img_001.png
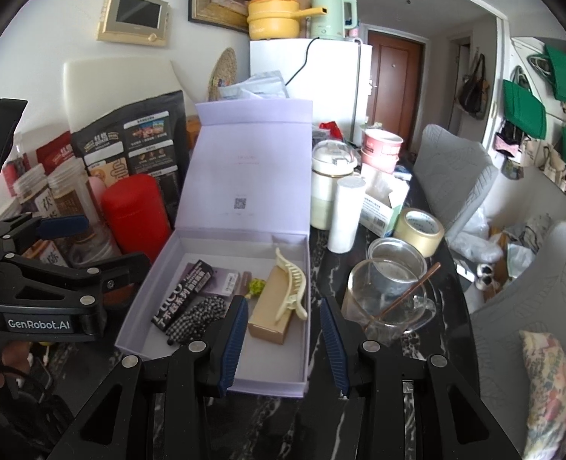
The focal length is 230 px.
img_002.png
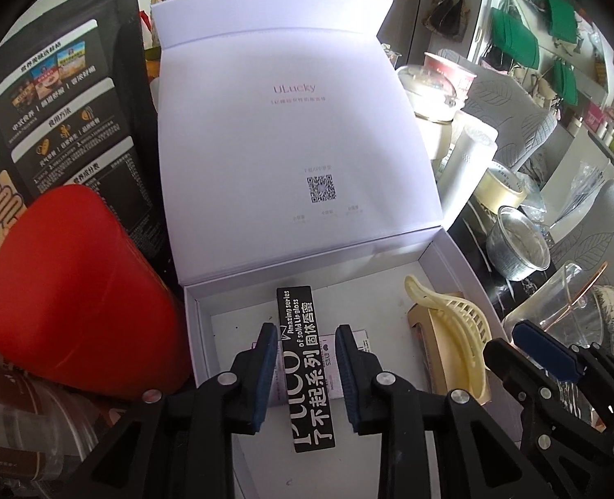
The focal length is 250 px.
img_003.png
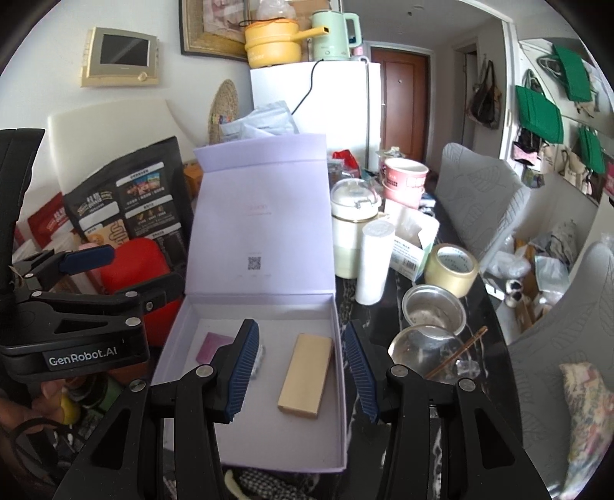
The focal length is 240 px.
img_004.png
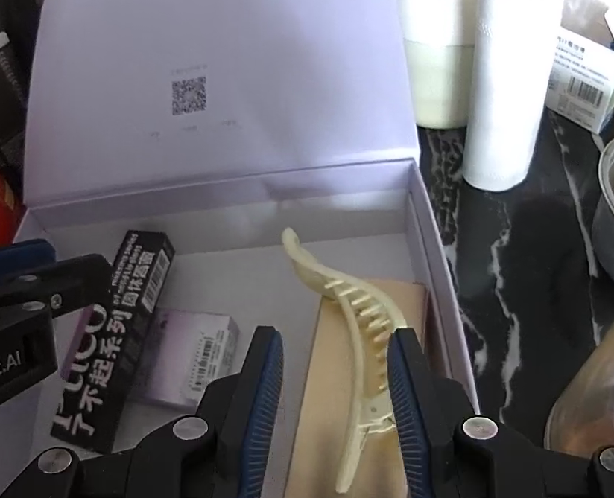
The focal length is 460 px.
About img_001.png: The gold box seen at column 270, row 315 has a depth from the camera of 262 mm.
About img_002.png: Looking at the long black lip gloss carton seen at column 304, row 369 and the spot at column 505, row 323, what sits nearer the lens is the long black lip gloss carton seen at column 304, row 369.
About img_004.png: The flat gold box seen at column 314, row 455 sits 155 mm from the camera.
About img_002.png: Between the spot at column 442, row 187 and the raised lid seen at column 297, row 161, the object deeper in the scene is the spot at column 442, row 187.
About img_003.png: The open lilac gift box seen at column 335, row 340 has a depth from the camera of 277 mm.
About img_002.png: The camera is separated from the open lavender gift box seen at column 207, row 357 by 152 mm.
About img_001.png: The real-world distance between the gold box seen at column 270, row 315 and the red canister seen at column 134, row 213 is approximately 236 mm.
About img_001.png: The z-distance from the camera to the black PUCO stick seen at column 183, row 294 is 288 mm.
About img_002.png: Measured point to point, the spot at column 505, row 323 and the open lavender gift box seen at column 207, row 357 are 282 mm apart.
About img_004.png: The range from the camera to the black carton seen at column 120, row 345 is 197 mm.
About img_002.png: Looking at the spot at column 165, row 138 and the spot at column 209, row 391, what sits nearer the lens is the spot at column 209, row 391.
